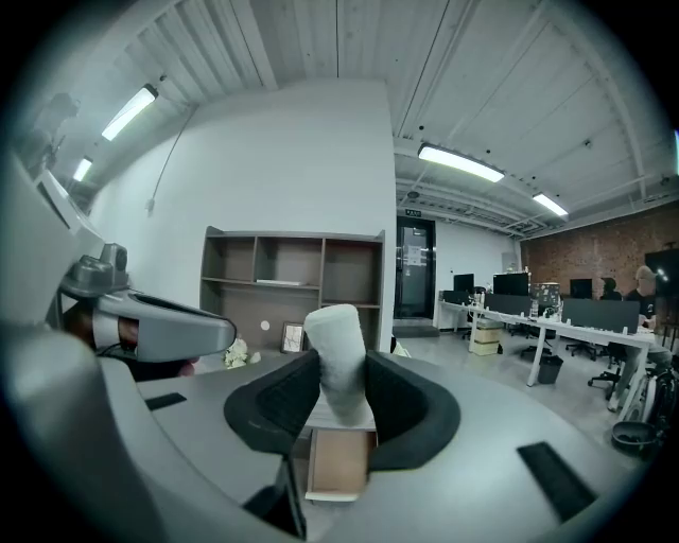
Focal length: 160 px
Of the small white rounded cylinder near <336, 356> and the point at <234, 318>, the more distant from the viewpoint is the point at <234, 318>.
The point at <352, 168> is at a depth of 81.9 cm.
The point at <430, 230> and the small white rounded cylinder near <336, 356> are 427.9 cm apart.
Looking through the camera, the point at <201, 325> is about 8.3 cm away.
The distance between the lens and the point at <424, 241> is 361.4 cm.
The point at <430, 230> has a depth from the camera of 362.1 cm.
